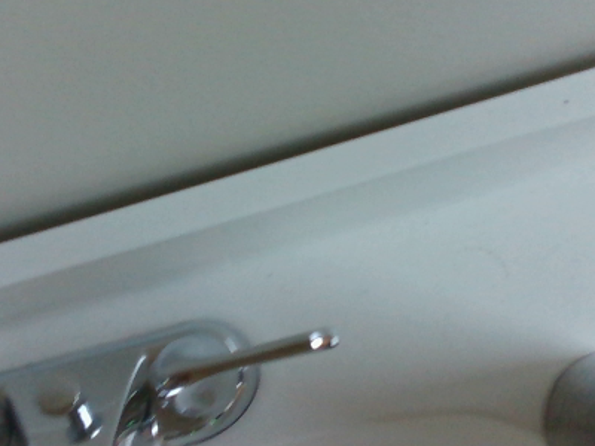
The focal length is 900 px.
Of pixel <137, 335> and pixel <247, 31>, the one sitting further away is pixel <137, 335>.
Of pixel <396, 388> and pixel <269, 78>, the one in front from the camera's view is pixel <269, 78>.
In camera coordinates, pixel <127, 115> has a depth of 28.0 cm.
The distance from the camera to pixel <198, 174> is 34.0 cm.
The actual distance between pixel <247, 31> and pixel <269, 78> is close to 3.2 cm.
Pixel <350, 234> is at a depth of 37.1 cm.
